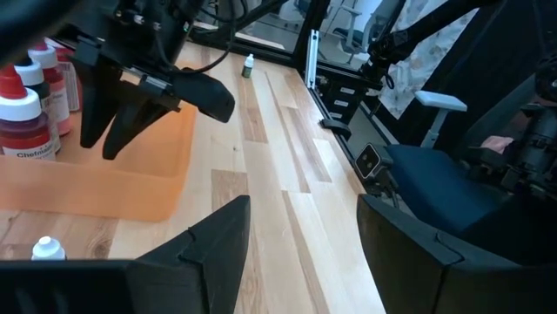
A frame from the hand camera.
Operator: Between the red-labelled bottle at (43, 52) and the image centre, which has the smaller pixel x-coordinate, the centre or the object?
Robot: the object
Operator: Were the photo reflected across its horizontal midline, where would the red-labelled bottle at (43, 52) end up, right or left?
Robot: left
